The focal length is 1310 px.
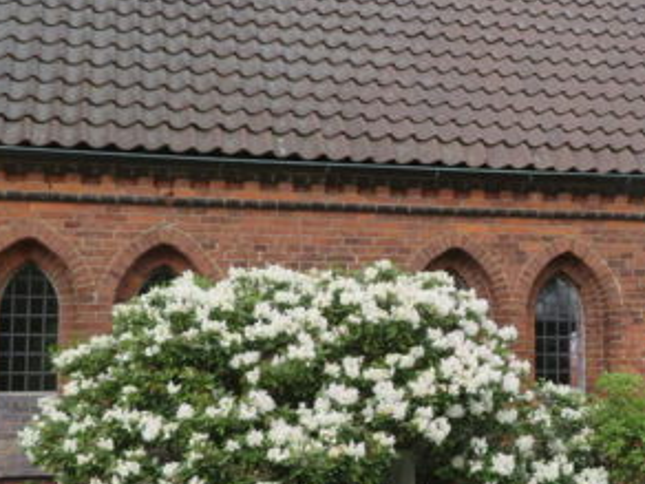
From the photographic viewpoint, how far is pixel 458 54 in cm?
1406

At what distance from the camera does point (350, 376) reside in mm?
9628

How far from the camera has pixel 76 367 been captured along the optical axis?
34.1 ft

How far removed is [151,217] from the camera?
40.1 ft

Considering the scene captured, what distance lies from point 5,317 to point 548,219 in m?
5.09

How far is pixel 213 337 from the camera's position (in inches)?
389

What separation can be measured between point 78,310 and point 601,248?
496 cm

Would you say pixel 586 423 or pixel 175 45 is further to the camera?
pixel 175 45

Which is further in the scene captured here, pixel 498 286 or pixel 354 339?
pixel 498 286

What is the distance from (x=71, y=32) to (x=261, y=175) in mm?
2592

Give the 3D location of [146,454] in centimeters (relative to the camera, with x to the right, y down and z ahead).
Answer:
(-119, 147, 941)

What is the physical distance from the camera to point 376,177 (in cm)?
1250

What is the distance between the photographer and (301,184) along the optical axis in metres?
12.4

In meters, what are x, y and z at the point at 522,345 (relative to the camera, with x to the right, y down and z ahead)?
(1.95, 1.02, 12.73)

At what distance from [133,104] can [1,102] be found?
1.13 metres

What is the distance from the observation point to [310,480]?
9094 mm

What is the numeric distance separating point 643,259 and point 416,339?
365 centimetres

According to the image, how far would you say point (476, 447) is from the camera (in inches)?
406

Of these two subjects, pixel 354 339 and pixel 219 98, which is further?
pixel 219 98

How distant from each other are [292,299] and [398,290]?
83 cm

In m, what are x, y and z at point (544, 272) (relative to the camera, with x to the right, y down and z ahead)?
(2.21, 0.31, 12.92)
